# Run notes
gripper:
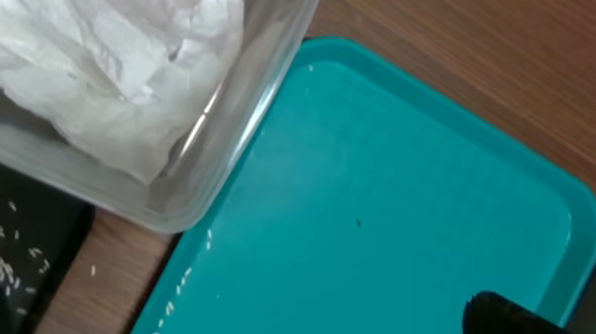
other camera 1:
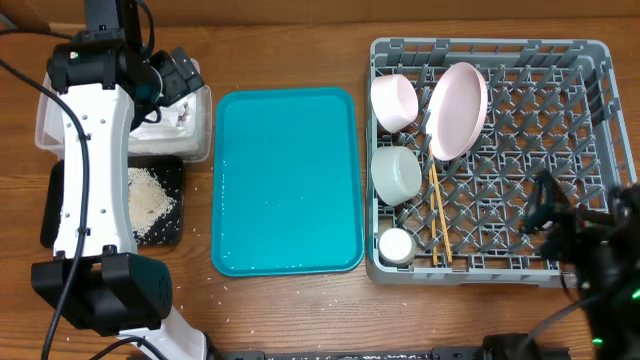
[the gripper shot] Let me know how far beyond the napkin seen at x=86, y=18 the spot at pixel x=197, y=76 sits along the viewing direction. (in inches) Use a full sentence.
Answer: The camera's distance to the spot at pixel x=197, y=76 is greater than its distance to the napkin seen at x=86, y=18 by 2.3 inches.
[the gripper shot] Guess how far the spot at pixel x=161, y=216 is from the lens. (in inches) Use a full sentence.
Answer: The z-distance from the camera to the spot at pixel x=161, y=216 is 8.6 inches.
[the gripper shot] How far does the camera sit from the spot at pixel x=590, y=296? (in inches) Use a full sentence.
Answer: The distance from the camera to the spot at pixel x=590, y=296 is 16.8 inches.
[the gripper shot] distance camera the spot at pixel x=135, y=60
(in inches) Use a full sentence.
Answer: The camera's distance to the spot at pixel x=135, y=60 comes out to 9.4 inches.
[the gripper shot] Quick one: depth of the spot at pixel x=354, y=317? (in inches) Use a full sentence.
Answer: The depth at the spot at pixel x=354, y=317 is 14.4 inches.
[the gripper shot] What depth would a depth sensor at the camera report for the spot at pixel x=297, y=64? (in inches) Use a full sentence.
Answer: The camera sees the spot at pixel x=297, y=64 at a depth of 13.1 inches.
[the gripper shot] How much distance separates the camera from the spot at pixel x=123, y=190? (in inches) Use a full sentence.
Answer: The distance between the lens and the spot at pixel x=123, y=190 is 10.9 inches.
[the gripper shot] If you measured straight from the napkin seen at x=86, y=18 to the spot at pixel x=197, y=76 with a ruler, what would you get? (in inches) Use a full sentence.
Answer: The Euclidean distance from the napkin seen at x=86, y=18 to the spot at pixel x=197, y=76 measures 3.1 inches.
